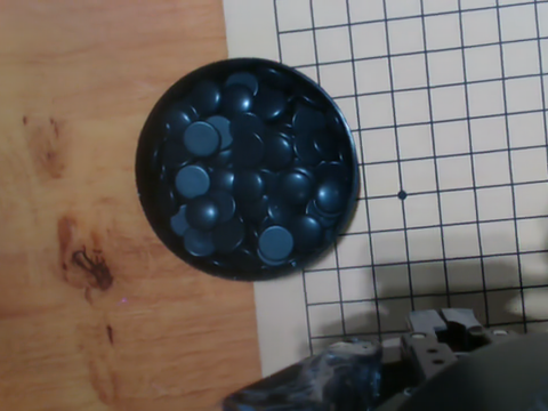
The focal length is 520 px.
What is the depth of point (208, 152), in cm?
31.0
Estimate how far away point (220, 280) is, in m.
0.352
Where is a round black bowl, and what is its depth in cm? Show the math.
Location: (248, 170)
Endpoints: (196, 70), (295, 267)
Size in pixels = √((295 − 196)² + (267 − 70)²) = 220 px
Actual size ≈ 13.0 cm
Depth = focal length × actual size / size in pixels = 520 × 13.0 / 220 = 30.7 cm
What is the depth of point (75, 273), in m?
0.359
